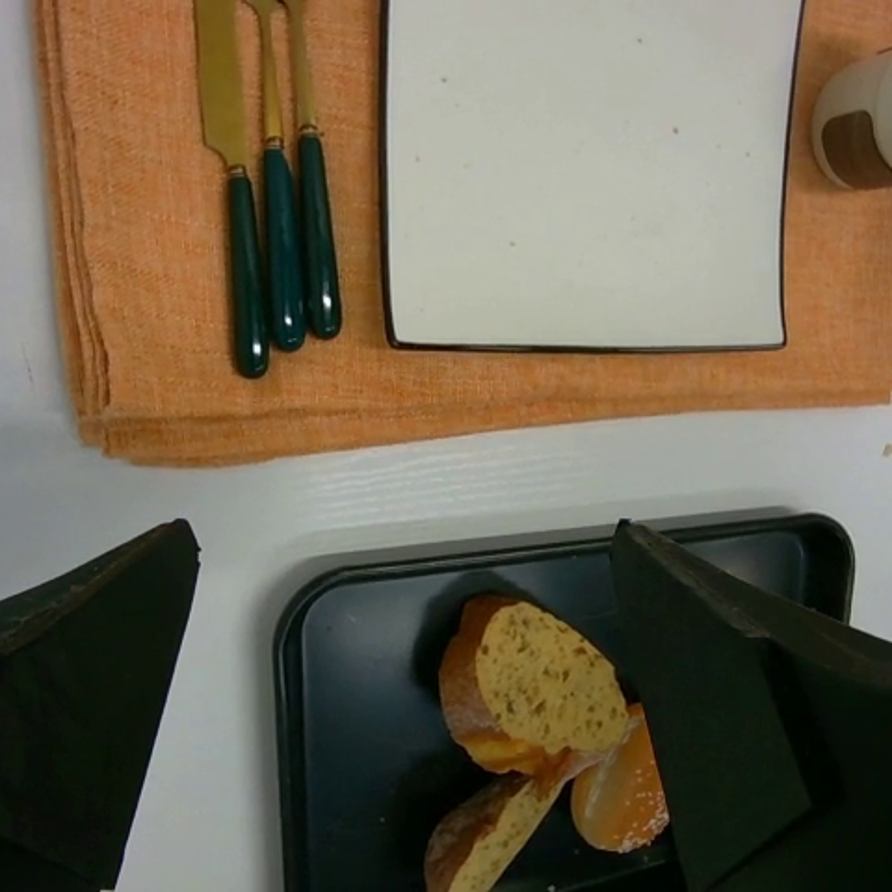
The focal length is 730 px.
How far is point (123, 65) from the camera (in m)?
0.273
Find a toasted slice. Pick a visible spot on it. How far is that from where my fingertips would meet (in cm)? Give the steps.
Where the fingertips would meet: pixel (401, 537), depth ≈ 14.9 cm
Toasted slice: pixel (532, 701), depth ≈ 35.4 cm
Forward = object depth - fingertip depth = 35.4 - 14.9 = 20.5 cm
Right of the fingertips ≈ 5.4 cm
Down from the fingertips ≈ 10.5 cm
Straight-line distance = √(forward² + right² + down²) = √(20.5² + 5.4² + 10.5²) = 23.7 cm
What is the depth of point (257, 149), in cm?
29.8
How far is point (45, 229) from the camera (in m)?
0.285
